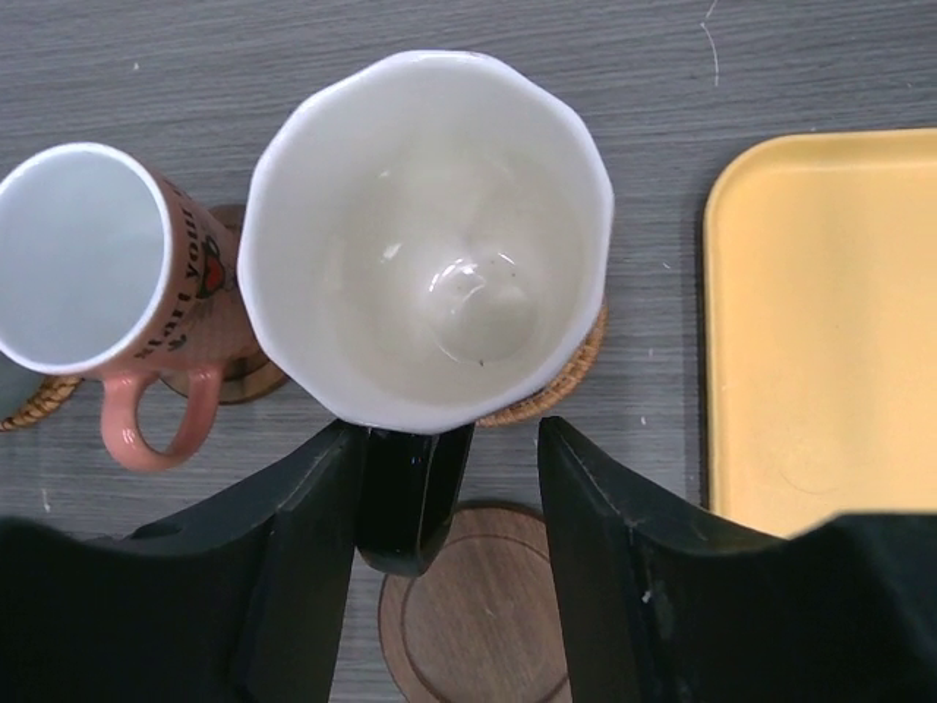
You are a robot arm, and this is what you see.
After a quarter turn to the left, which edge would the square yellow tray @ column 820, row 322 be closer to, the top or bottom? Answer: Top
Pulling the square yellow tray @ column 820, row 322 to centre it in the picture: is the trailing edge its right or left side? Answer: Right
